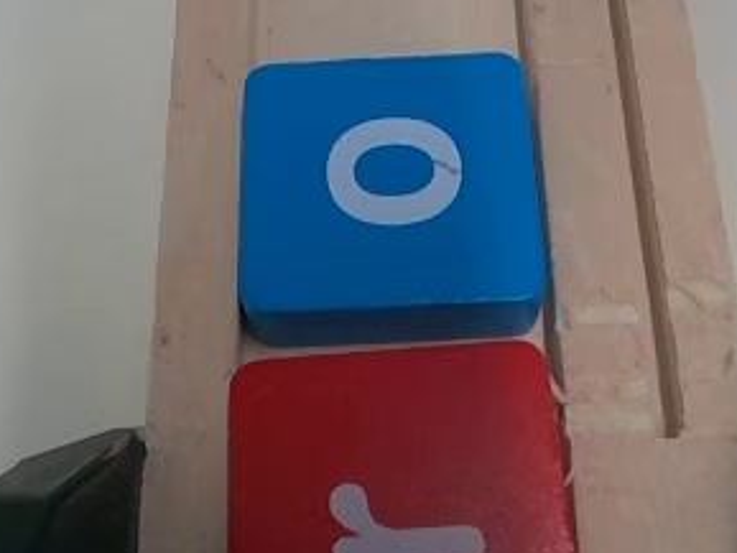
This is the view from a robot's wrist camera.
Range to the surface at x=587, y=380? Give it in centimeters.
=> It's about 10.0 centimeters away.
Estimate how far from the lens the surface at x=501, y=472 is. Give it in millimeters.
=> I'd say 92 millimeters.
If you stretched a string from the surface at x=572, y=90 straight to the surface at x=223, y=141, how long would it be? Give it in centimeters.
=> The distance is about 4.0 centimeters.
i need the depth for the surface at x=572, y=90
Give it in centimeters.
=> The depth is 11.7 centimeters.
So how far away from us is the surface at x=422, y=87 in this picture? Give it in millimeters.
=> The depth is 112 millimeters.
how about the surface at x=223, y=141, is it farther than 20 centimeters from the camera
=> No.
